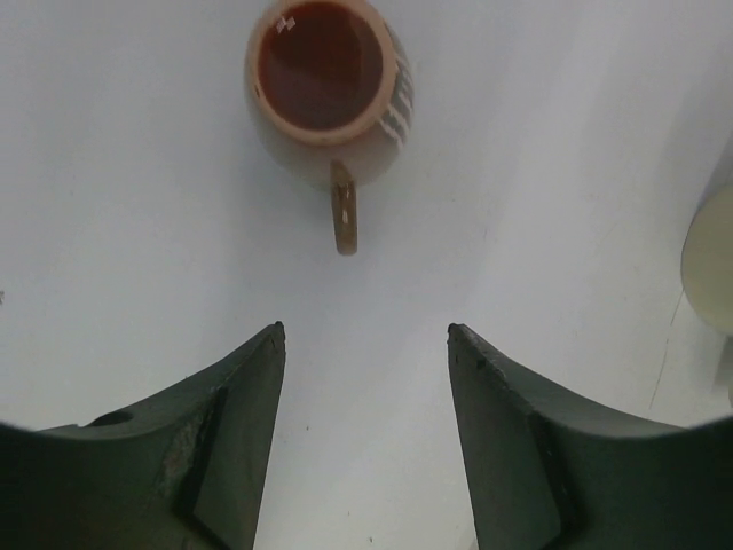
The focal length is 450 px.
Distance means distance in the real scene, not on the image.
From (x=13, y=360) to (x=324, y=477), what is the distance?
16.9 cm

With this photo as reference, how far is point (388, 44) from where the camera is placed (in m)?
0.122

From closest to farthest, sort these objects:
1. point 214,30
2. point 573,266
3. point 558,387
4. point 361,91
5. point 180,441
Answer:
point 180,441
point 558,387
point 361,91
point 214,30
point 573,266

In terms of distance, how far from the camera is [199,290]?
8.53 inches

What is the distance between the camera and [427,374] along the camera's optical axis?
22.9cm

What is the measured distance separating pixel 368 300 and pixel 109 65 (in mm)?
157

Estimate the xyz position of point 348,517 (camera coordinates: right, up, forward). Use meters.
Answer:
(-0.012, -0.131, 0.245)

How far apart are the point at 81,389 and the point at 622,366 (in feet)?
0.913

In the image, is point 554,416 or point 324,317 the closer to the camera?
point 554,416

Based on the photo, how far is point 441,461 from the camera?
9.40 inches

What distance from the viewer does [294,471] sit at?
0.781ft

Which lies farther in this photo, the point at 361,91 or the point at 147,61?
the point at 147,61

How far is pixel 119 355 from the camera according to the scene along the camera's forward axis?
0.730 ft

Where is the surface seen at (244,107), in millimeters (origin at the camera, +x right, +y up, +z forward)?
(-57, 77, 200)

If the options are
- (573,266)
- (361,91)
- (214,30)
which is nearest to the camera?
(361,91)

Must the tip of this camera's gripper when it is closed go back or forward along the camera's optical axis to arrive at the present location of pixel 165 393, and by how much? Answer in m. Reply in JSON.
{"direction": "back", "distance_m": 0.059}

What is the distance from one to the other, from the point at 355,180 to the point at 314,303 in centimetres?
7.4

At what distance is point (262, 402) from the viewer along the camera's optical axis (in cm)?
11.9

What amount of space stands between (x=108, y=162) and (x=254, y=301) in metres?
0.092

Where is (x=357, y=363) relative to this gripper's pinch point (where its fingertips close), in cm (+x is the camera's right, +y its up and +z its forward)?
(-0.4, -2.5, 7.7)

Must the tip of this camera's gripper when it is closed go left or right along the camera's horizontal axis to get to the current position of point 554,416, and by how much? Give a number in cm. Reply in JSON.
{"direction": "right", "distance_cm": 3.2}

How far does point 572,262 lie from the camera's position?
0.219m

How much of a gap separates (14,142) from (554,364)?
0.279 metres

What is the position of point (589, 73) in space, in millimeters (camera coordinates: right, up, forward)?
(99, 93, 201)

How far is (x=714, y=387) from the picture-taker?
0.769 ft

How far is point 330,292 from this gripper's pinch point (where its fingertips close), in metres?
0.072

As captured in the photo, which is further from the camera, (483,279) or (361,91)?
(483,279)
